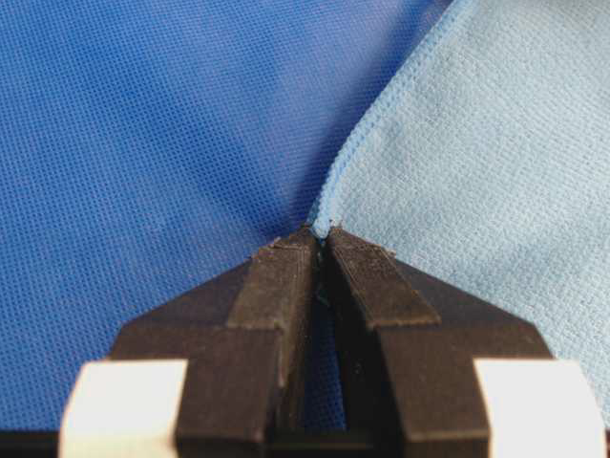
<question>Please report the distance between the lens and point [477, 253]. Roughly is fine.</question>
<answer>16 centimetres</answer>
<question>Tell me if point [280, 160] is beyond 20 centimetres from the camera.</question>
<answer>nope</answer>
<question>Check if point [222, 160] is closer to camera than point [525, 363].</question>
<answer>nope</answer>
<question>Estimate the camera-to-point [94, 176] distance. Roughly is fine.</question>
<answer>16 centimetres</answer>
